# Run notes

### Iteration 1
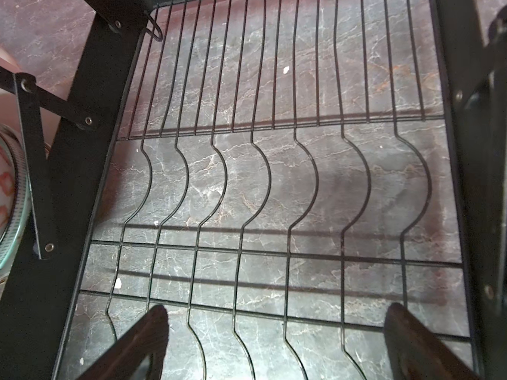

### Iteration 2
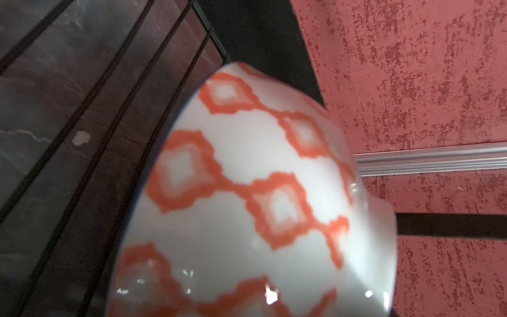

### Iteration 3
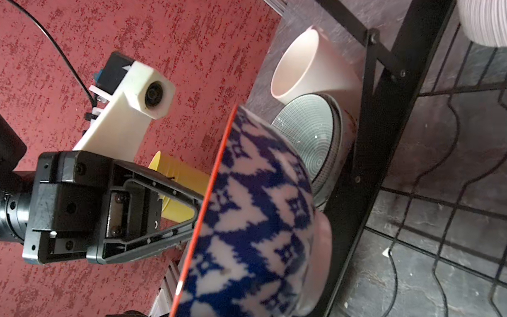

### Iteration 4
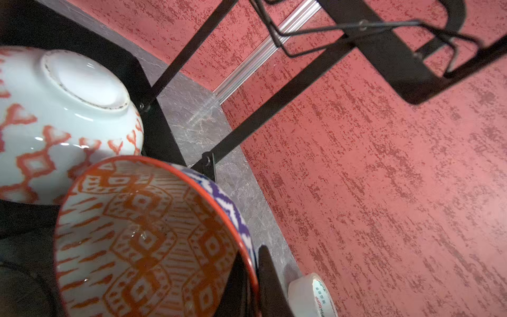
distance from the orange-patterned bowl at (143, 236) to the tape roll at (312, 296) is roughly 0.294 m
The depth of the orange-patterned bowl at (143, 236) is 0.126 m.
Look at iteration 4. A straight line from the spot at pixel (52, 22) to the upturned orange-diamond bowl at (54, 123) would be 0.145 m long.
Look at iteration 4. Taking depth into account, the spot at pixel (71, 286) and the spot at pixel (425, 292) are 0.549 m apart.
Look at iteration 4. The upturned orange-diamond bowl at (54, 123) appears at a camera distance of 0.096 m.
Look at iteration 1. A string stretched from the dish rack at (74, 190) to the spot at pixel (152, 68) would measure 0.150 m.
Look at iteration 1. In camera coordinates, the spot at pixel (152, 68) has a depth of 0.287 m.
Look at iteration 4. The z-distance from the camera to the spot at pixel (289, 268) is 0.369 m.
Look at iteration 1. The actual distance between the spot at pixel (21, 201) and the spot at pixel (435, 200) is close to 0.287 m.
